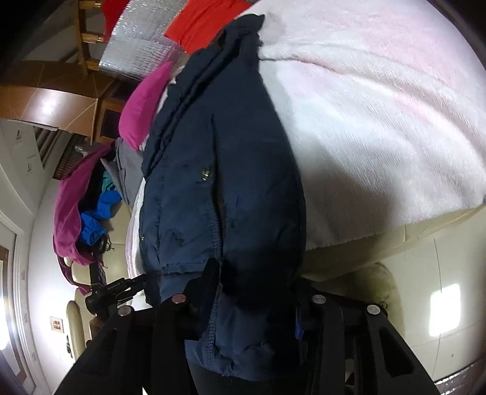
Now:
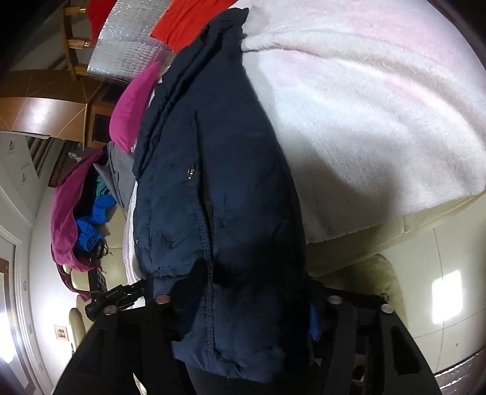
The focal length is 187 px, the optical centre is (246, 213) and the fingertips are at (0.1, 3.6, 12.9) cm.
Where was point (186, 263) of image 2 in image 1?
[196, 261]
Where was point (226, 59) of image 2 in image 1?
[243, 66]
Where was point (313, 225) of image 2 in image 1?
[323, 230]
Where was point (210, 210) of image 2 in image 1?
[223, 211]
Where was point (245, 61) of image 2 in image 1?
[262, 69]
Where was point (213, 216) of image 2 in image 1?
[225, 217]
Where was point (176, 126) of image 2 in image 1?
[190, 127]
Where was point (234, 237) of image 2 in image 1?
[243, 238]
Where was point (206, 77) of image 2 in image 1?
[223, 82]
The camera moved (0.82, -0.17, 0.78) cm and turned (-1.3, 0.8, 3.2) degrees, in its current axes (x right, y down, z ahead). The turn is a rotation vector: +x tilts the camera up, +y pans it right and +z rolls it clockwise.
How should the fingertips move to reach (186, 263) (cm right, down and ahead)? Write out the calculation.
Match in image 1: (196, 261)
Lens distortion: too large to triangulate
Estimated depth: about 14.3 cm
Right of the camera: about -4.8 cm
Down from the camera: about 4.0 cm
Offset = (right, down, depth) - fingertips = (-4.8, 4.0, 14.3) - (0.1, 3.6, 12.9) = (-4.9, 0.4, 1.4) cm
Between the fingers? maybe
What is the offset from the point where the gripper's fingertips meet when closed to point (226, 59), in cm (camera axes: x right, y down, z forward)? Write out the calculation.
Match in image 1: (243, 66)
Lens distortion: too large to triangulate
Estimated depth: about 16.3 cm
Right of the camera: about -2.4 cm
Down from the camera: about -18.1 cm
Offset = (right, down, depth) - fingertips = (-2.4, -18.1, 16.3) - (0.1, 3.6, 12.9) = (-2.5, -21.7, 3.4) cm
Between the fingers? no
